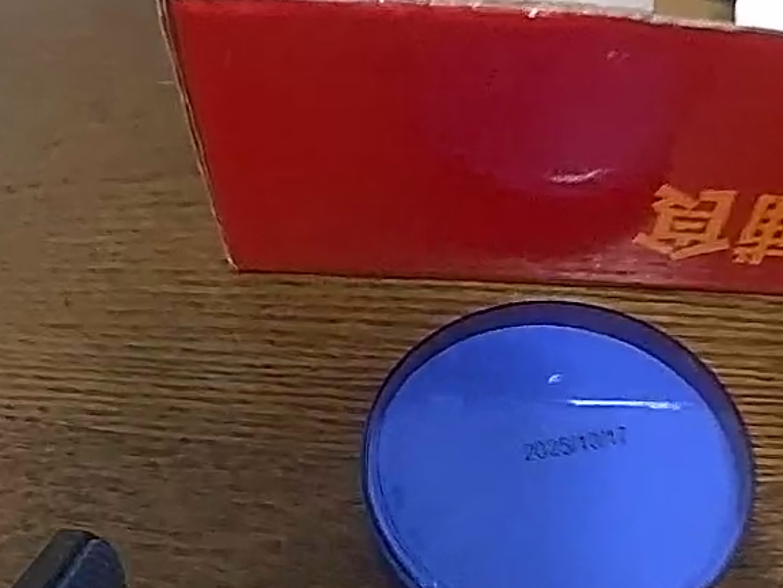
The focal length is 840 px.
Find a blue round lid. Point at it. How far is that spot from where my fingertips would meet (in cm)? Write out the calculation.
Where the fingertips would meet: at (475, 510), depth ~ 13.1 cm
Blue round lid: at (559, 470), depth ~ 13.4 cm
Forward = object depth - fingertip depth = 13.4 - 13.1 = 0.3 cm
Right of the fingertips ~ 1.4 cm
Down from the fingertips ~ -0.6 cm
Total distance = sqrt(forward**2 + right**2 + down**2) = sqrt(0.3**2 + 1.4**2 + (-0.6)**2) = 1.6 cm
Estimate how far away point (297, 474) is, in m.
0.148
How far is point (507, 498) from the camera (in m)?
0.130
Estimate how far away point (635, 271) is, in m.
0.175
